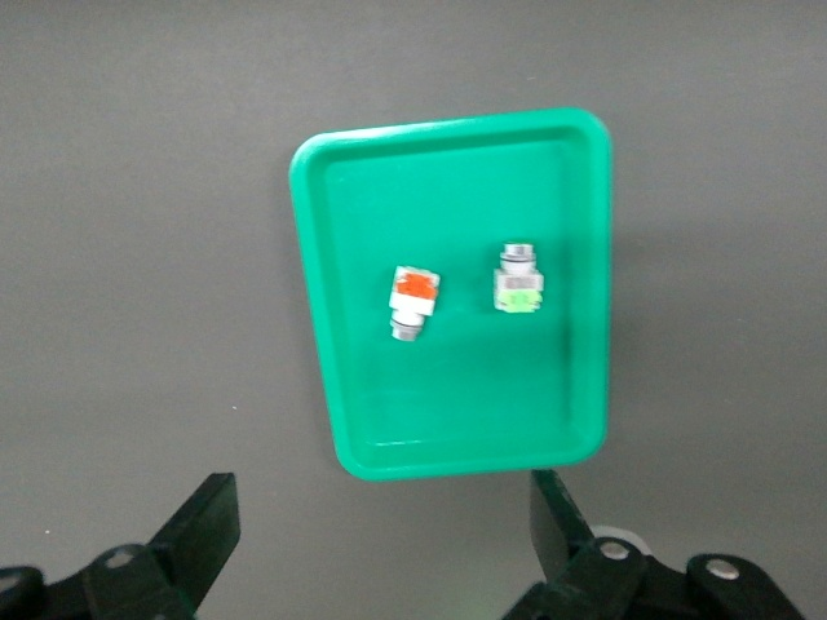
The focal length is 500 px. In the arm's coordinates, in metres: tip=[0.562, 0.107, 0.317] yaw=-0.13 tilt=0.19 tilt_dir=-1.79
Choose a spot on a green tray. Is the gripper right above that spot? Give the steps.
Green tray: at (452, 434)
Going straight down, the gripper lands at: (410, 296)
Error right in the image ≈ 0.039 m
Error up in the image ≈ -0.154 m
Image right, in the arm's axes = (cos(yaw), sin(yaw)) = (cos(-0.13), sin(-0.13)) = (0.992, -0.130)
Image up, in the arm's axes = (-sin(yaw), cos(yaw)) = (0.130, 0.992)
Move = error right × image right + error up × image up = 0.039 × (0.992, -0.130) + (-0.154) × (0.130, 0.992) = (0.019, -0.158) m
Target = tip + move = (0.562, 0.107) + (0.019, -0.158) = (0.581, -0.051) m
Distance to move = √(0.019² + (-0.158)²) = 0.159 m
Lined up (within 0.02 m)? 0.159 ≥ 0.02, so no
